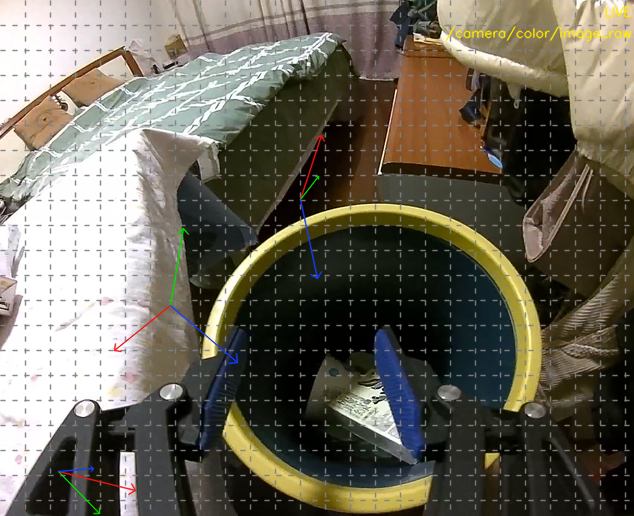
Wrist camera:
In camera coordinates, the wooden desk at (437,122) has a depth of twenty-four inches.
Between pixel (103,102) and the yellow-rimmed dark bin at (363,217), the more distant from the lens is pixel (103,102).
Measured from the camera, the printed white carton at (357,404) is eleven inches away.
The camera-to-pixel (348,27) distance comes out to eighty-three inches.
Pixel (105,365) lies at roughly six inches from the camera.
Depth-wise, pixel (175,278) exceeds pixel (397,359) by six inches.
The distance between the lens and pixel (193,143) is sixteen inches.
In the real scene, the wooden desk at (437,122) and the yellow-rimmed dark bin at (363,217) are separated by twenty inches, point to point.
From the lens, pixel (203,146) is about seventeen inches away.
